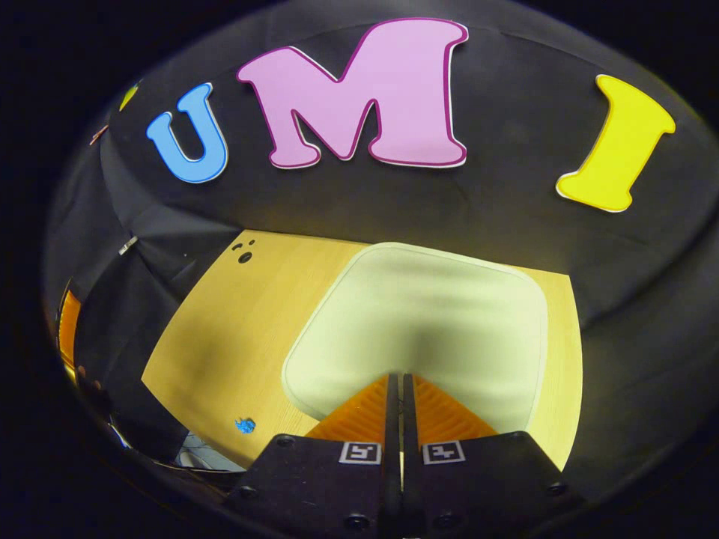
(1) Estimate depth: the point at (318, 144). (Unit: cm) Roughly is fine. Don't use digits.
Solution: Thirty-four centimetres.
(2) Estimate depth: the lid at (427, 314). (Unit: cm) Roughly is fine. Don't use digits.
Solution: Nineteen centimetres.
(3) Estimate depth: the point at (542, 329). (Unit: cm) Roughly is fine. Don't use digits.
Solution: Fifteen centimetres.
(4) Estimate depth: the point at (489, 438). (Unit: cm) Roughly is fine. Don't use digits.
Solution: Six centimetres.
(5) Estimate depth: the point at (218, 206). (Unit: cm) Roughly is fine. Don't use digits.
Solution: Sixty-five centimetres.
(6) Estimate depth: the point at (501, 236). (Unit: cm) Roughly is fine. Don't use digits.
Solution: Forty-two centimetres.
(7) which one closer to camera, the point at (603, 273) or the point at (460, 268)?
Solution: The point at (460, 268).
